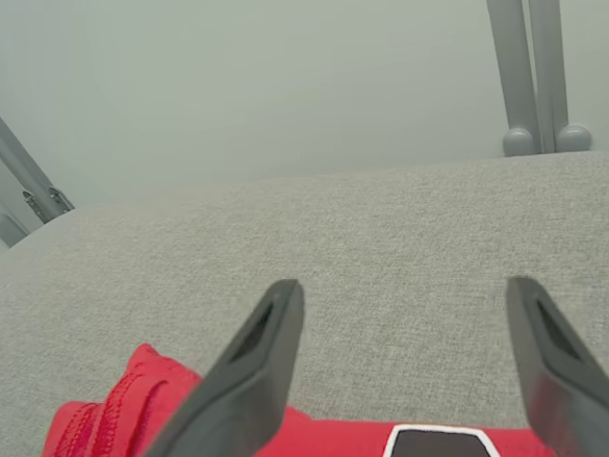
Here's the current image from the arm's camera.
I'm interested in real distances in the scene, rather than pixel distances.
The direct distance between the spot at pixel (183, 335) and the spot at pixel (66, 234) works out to 300 mm.
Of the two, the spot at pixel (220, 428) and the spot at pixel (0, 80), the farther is the spot at pixel (0, 80).
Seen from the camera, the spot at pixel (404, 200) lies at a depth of 358 mm.
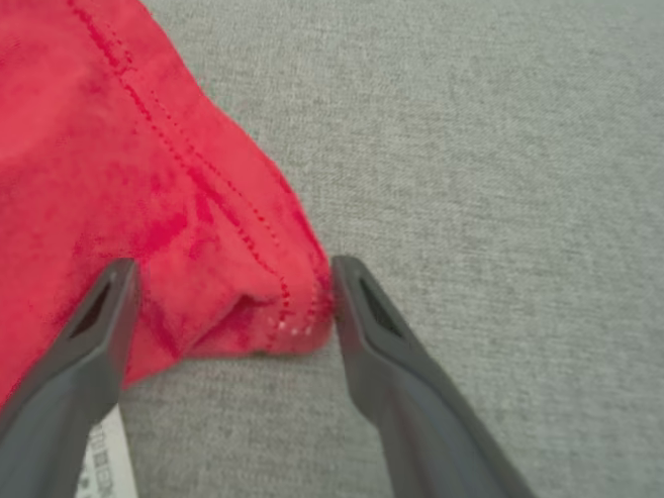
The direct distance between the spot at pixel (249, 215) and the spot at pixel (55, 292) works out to 45 mm.
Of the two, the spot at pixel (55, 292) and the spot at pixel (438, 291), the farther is the spot at pixel (438, 291).
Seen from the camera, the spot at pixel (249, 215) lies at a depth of 111 mm.
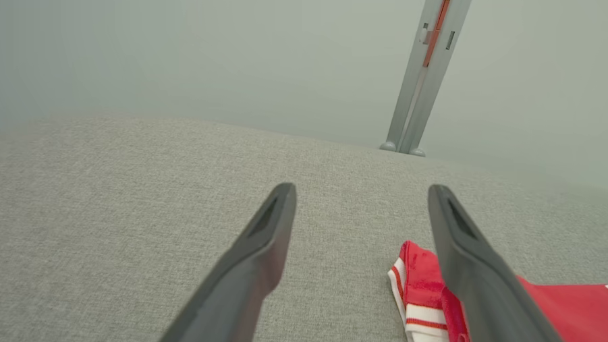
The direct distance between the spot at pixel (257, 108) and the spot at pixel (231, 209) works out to 476 mm.
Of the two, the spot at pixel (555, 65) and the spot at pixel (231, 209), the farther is the spot at pixel (555, 65).
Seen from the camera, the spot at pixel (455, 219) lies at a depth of 83 mm.
